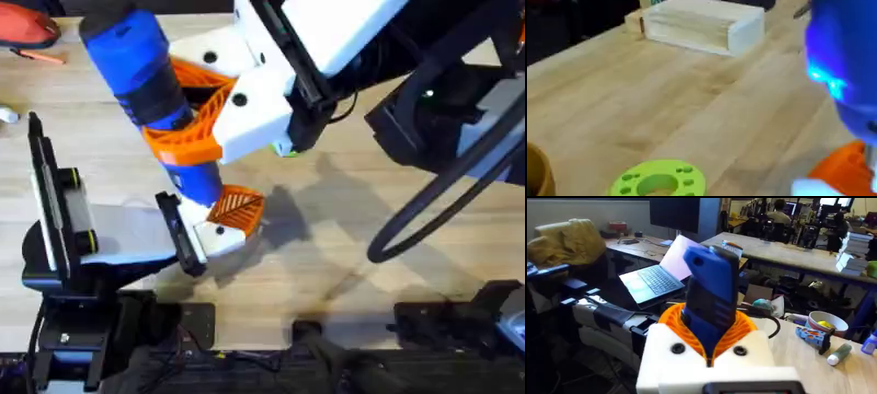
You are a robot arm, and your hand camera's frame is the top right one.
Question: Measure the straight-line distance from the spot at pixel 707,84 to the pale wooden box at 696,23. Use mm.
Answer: Roughly 150 millimetres.

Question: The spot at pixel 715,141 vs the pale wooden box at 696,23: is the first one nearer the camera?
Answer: Yep

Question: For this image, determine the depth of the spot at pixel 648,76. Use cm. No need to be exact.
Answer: Somewhere near 65 centimetres.

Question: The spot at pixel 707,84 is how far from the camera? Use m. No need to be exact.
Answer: That's 0.61 metres.

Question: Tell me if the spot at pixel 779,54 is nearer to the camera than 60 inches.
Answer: Yep

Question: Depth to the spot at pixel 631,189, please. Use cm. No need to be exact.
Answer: Close to 39 centimetres.

